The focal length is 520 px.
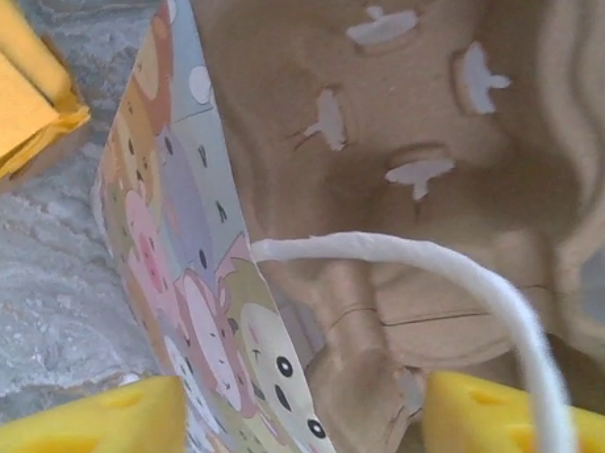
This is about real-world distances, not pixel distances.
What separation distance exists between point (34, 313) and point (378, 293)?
276 mm

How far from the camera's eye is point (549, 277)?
13.8 centimetres

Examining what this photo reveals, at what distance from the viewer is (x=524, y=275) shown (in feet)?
0.463

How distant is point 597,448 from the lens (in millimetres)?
66

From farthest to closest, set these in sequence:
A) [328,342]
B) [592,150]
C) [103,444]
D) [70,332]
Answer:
1. [70,332]
2. [328,342]
3. [592,150]
4. [103,444]

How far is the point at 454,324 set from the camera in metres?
0.143

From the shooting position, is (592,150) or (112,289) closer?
(592,150)

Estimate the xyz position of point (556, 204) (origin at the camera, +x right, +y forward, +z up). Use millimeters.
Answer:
(65, 132, 6)

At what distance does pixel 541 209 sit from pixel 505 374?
0.162ft

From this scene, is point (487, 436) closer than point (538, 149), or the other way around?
point (487, 436)

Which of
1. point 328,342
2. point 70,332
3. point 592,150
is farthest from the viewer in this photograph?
point 70,332

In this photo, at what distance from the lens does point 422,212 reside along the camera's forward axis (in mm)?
153

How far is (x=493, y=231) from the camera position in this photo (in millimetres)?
141

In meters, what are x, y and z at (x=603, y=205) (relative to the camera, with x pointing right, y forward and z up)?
(0.073, 0.125, 0.005)

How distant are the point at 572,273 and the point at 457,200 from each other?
36 millimetres

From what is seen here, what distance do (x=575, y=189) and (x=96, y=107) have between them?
0.335 meters

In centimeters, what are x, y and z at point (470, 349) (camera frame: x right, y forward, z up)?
(4.6, 14.5, -3.4)

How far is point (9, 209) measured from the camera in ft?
1.106

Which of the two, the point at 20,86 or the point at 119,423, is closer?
the point at 119,423

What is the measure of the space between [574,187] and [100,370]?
0.321m

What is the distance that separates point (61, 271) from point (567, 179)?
1.049 feet

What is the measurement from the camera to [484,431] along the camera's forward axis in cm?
6.9

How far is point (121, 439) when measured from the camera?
0.068 meters
